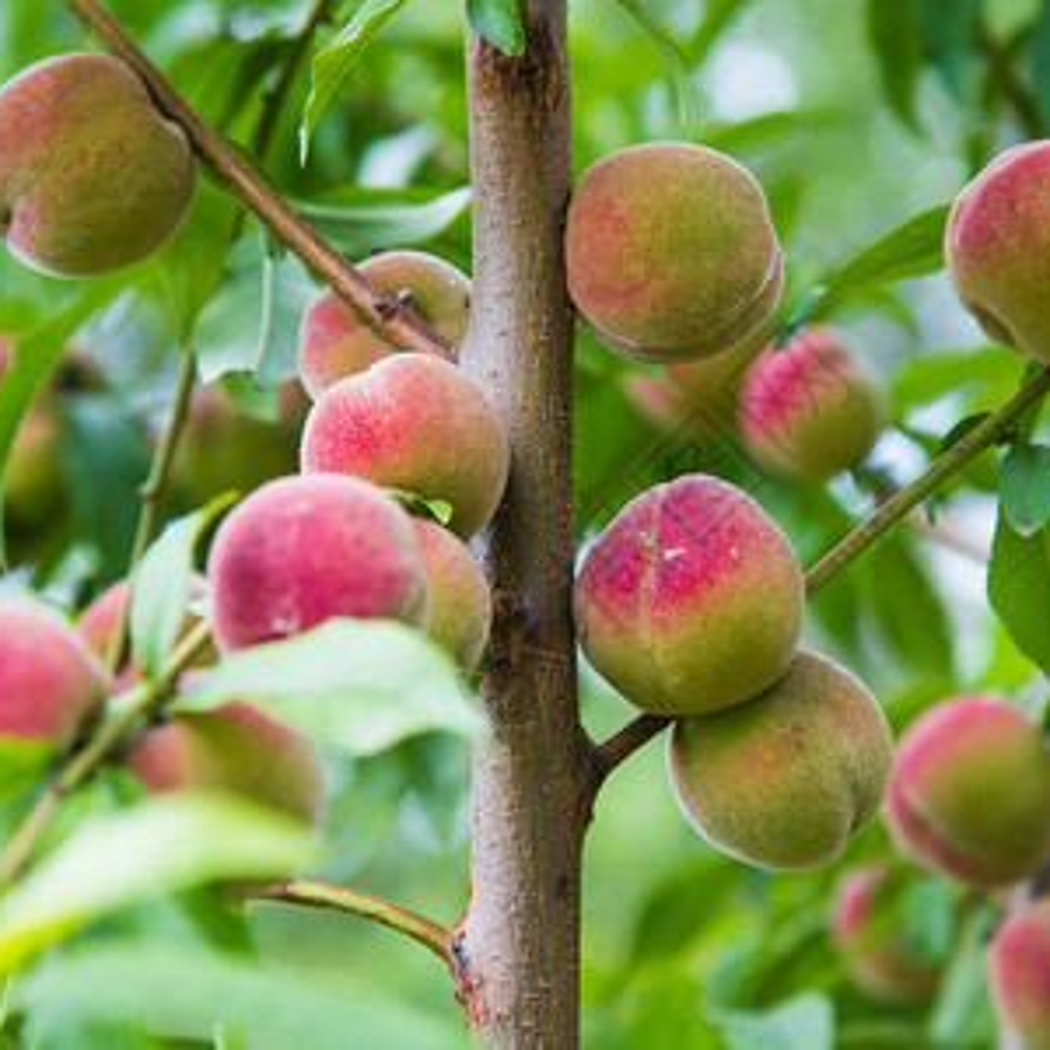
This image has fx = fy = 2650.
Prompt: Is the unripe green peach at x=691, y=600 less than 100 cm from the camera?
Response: Yep.

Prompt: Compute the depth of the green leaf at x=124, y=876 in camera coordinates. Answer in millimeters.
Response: I'd estimate 419 mm.

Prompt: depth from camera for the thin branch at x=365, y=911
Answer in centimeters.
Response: Close to 63.3 cm.

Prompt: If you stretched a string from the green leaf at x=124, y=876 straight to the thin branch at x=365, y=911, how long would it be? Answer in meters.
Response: It's about 0.218 m.

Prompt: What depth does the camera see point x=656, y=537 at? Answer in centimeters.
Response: It's 66.0 cm away.

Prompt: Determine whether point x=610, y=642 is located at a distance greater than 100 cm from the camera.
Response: Nope.

